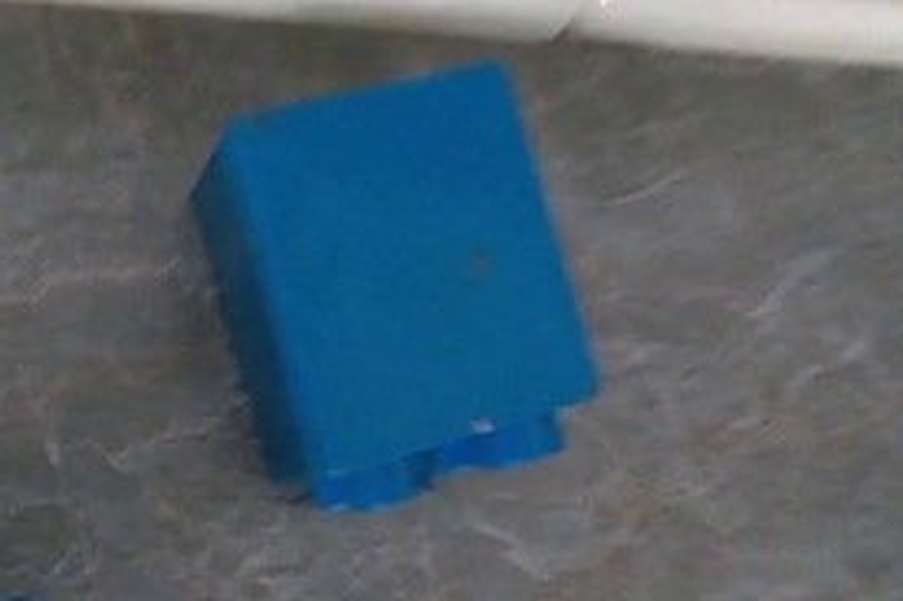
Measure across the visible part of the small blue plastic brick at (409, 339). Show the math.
Real size ≈ 4.1 cm
Endpoints: (338, 97), (448, 472)
Apparent size = √((448 - 338)² + (472 - 97)²) = 391 px
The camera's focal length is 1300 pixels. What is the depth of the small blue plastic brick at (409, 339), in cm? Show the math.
Distance from the camera = focal length · real size / apparent size = 1300 · 4.1 / 391 = 13.6 cm
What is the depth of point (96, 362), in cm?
15.7
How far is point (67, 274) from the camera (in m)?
0.158
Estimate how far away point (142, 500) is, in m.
0.156
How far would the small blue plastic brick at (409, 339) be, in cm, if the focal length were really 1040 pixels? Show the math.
Distance from the camera = focal length · real size / apparent size = 1040 · 4.1 / 391 = 10.9 cm
